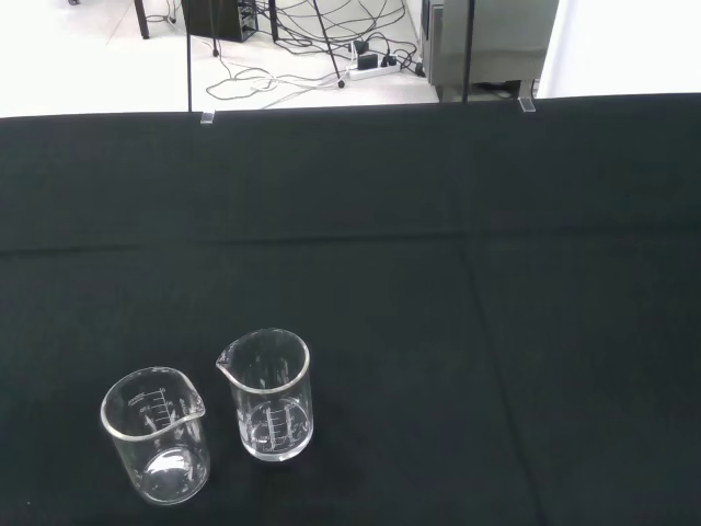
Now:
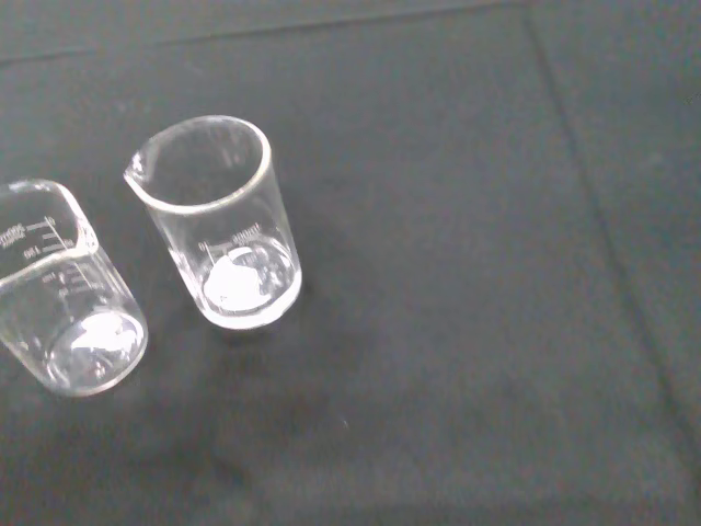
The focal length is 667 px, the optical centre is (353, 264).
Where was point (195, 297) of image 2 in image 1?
[246, 440]
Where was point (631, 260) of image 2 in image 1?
[521, 420]
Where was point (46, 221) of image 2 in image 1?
[159, 390]
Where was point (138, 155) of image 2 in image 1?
[225, 350]
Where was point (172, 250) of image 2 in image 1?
[239, 410]
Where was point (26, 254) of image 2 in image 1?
[141, 410]
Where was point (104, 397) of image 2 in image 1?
[183, 507]
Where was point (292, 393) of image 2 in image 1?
[310, 506]
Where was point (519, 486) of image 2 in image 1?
out of view
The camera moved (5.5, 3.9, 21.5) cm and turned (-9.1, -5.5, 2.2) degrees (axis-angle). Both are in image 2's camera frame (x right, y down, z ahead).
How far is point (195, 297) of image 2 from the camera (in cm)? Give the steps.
In image 1: (246, 440)
Lens distortion: small
With the camera's turn undone = (246, 440) rotated by (9.1, 5.5, -2.2) degrees = (318, 332)
Parallax in x = 318 − 195 = 123 px
Pixels from centre = 318 − 353 = -35 px
Depth = (focal length × move right − pixels from centre × move ahead) ÷ parallax = (667 × 5.5 − (-35) × 21.5) ÷ 123 = (3668.5 − (-752.5)) ÷ 123 = 4421 ÷ 123 = 35.9 cm
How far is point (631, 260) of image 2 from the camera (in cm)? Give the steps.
In image 1: (521, 420)
Lens distortion: small
With the camera's turn undone = (521, 420) rotated by (9.1, 5.5, -2.2) degrees = (590, 306)
Parallax in y = 306 − 260 = 46 px
Pixels from centre = 306 − 264 = 42 px
Depth = (focal length × move down − pixels from centre × move ahead) ÷ parallax = (667 × 3.9 − 42 × 21.5) ÷ 46 = (2601.3 − 903) ÷ 46 = 1698.3 ÷ 46 = 36.9 cm
